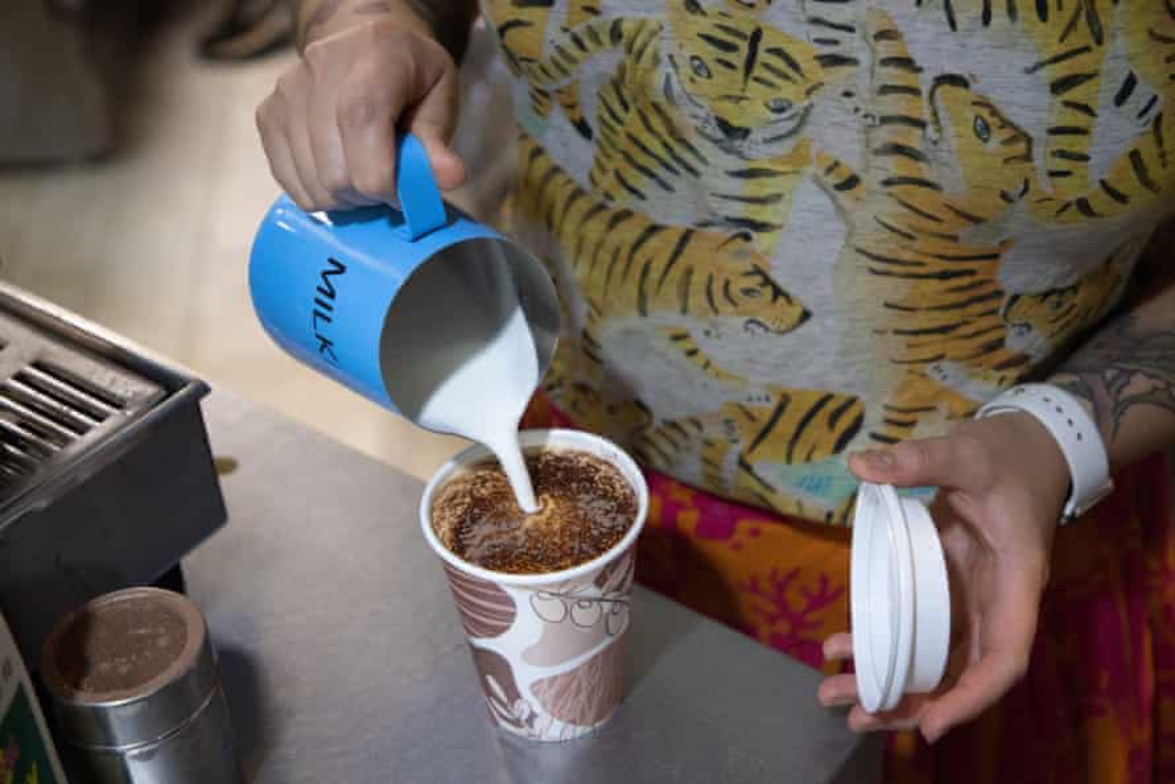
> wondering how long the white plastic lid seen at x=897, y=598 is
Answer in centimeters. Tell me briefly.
8.4 cm.
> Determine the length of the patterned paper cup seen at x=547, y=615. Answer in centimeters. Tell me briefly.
I make the patterned paper cup seen at x=547, y=615 about 12.2 cm.
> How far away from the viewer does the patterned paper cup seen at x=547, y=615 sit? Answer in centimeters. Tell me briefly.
That's 73.1 cm.
